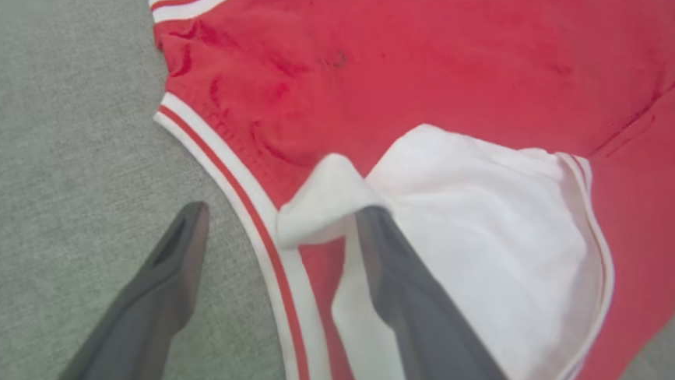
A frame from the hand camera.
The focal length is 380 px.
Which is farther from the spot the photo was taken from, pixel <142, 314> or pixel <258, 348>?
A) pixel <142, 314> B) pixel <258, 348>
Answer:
B
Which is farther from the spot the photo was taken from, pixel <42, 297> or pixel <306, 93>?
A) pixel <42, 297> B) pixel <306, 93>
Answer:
B
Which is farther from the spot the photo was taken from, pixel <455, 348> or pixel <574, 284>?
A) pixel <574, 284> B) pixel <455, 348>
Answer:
A
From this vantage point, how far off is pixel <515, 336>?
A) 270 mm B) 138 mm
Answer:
B
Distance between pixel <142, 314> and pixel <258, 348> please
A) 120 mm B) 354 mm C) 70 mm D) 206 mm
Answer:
C
